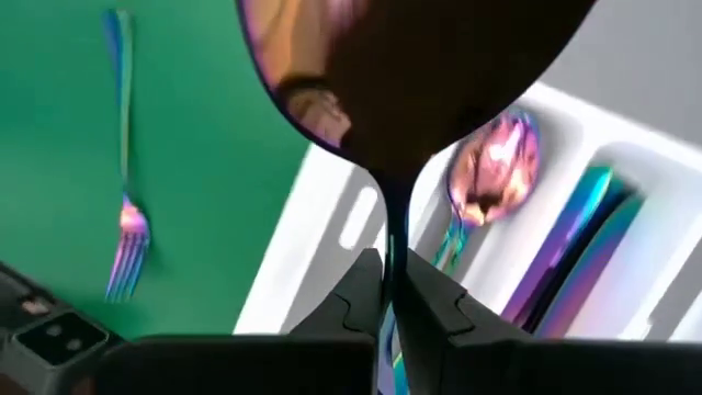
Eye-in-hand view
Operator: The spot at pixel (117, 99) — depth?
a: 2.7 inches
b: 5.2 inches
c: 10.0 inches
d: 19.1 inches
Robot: c: 10.0 inches
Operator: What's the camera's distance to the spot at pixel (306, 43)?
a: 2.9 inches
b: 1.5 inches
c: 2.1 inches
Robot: a: 2.9 inches
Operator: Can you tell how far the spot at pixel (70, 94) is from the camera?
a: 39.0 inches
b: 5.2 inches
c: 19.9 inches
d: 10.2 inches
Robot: d: 10.2 inches
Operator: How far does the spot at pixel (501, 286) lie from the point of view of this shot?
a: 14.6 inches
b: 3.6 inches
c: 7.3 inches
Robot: c: 7.3 inches
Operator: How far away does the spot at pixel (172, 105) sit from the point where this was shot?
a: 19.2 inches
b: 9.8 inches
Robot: b: 9.8 inches
